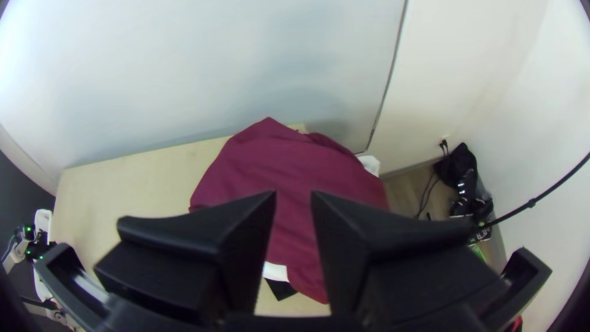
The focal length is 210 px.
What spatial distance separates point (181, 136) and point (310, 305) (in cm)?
58.6

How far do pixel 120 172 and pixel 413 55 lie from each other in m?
0.97

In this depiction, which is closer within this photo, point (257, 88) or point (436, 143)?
point (257, 88)

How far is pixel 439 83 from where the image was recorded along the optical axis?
0.61 m

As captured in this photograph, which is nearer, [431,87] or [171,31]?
[171,31]

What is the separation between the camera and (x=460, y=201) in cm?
114.7

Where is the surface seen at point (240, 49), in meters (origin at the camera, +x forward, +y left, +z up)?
(0.427, 0.122, 0.203)

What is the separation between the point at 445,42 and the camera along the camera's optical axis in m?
0.46

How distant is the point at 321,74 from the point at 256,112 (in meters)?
0.21

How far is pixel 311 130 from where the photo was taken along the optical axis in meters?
0.71

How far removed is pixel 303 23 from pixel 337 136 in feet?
1.50

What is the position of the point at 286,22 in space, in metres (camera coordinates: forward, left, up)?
(0.394, 0.020, 0.249)

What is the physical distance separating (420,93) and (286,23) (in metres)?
0.52

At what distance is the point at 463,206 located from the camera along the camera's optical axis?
1.12 m

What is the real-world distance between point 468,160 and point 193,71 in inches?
65.26

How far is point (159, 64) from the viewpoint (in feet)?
1.30

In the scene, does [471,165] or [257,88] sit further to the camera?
[471,165]

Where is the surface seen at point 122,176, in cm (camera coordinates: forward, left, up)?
(50.1, 55.4, -11.3)

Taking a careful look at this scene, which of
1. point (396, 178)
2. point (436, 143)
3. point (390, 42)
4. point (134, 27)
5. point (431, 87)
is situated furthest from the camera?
point (396, 178)

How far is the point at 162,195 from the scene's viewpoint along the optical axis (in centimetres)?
46.1

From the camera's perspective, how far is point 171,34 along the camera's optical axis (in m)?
0.35

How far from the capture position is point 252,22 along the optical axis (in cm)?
38.0

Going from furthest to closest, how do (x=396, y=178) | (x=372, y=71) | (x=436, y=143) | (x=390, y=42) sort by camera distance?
(x=396, y=178) → (x=436, y=143) → (x=372, y=71) → (x=390, y=42)
